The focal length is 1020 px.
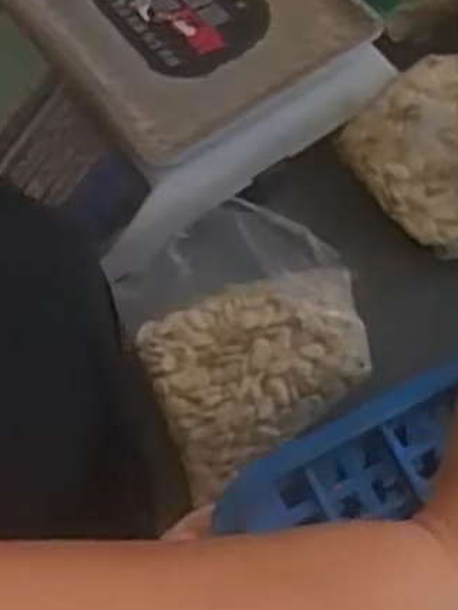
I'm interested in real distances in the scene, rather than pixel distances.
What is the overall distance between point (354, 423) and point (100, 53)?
0.531m

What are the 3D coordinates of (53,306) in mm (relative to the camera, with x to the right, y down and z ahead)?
(-71, -1, 431)

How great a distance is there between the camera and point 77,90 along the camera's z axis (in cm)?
90.1

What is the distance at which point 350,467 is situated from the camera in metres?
0.478

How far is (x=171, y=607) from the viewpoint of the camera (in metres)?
0.327

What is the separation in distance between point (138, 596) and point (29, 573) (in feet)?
0.113

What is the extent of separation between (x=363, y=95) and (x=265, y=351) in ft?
0.829

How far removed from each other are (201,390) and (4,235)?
1.248 ft

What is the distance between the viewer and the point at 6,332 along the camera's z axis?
42.9cm

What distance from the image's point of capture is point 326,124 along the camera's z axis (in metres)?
0.880

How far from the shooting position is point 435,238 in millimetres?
861

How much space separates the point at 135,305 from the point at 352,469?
0.351 m

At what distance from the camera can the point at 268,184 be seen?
3.006 feet

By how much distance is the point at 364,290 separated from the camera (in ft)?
2.871

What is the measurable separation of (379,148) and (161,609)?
615 mm

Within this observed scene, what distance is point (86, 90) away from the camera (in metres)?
0.889

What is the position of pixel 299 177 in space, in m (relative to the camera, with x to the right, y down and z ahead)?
(0.063, -0.116, 0.914)

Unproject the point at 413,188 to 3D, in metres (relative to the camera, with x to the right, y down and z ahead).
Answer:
(0.159, -0.100, 0.866)
